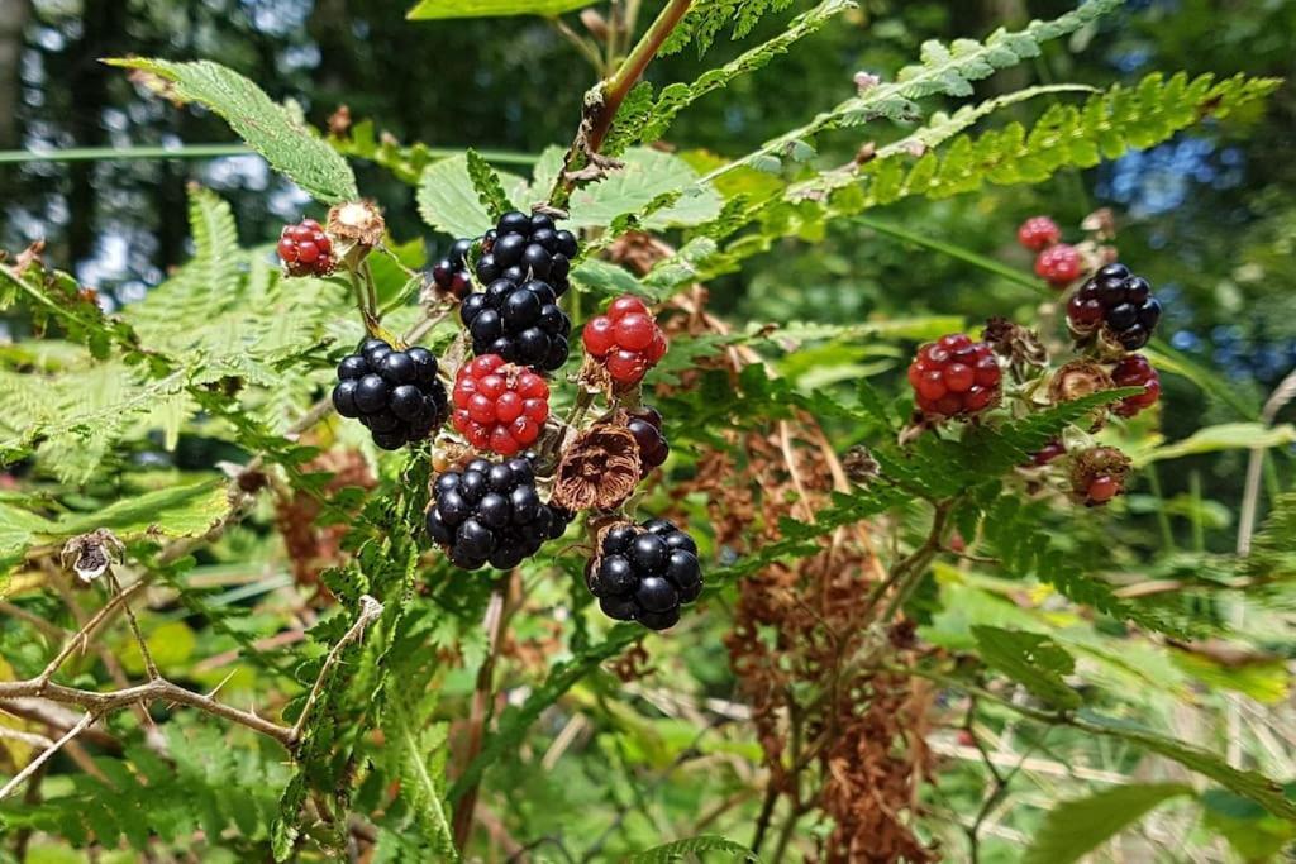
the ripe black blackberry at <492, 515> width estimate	1.6 centimetres
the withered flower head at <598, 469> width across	1.2 centimetres
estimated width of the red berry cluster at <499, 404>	1.7 centimetres
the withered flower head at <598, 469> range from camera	20.8 centimetres
